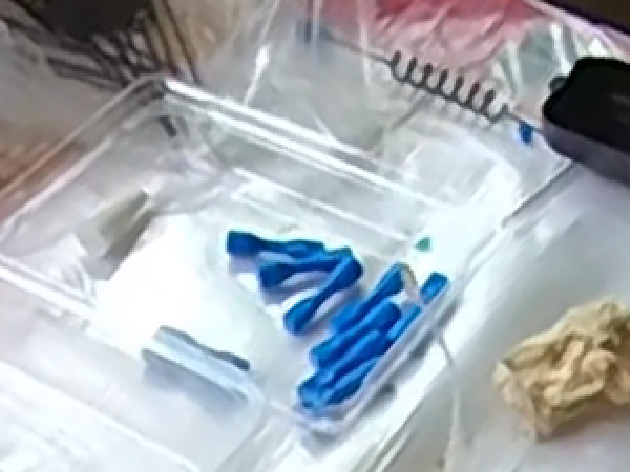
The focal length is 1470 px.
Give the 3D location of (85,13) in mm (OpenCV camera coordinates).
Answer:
(-104, -101, 687)

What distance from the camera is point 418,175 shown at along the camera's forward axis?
0.602 m

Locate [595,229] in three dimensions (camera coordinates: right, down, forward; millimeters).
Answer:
(109, -2, 564)

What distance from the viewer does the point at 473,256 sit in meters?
0.547

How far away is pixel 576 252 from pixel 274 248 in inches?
4.54

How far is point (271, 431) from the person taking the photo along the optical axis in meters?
0.495

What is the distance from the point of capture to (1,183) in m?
0.616

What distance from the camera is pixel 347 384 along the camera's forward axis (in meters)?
0.509

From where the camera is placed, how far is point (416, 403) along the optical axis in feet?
1.657

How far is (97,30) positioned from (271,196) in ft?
0.461

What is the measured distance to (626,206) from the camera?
0.577 metres

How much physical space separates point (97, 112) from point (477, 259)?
0.176m

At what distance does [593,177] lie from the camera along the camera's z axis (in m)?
0.586

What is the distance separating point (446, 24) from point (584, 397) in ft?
0.831

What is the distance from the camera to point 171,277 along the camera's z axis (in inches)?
22.20

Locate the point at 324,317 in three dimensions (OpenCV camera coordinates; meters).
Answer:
(0.004, 0.030, 0.541)

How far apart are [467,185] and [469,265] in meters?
0.059
